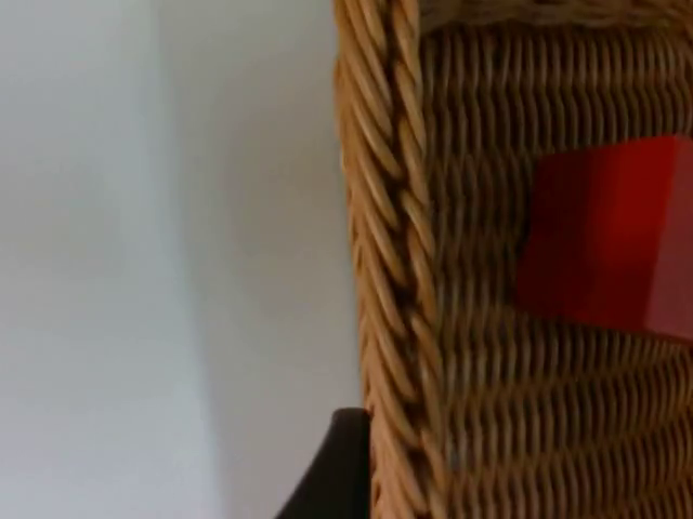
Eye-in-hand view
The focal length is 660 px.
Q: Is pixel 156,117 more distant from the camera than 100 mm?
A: Yep
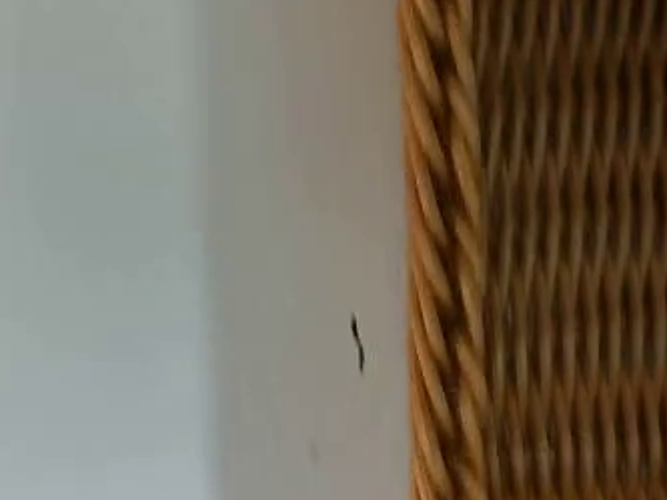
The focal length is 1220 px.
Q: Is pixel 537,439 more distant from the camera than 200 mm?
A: Yep
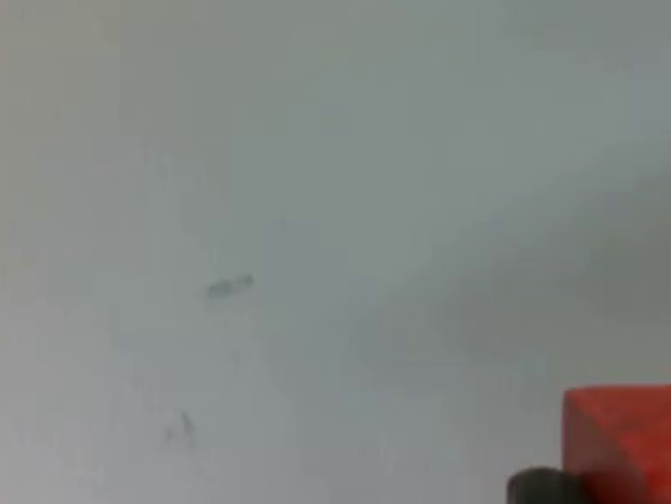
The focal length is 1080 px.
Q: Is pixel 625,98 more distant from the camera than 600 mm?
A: Nope
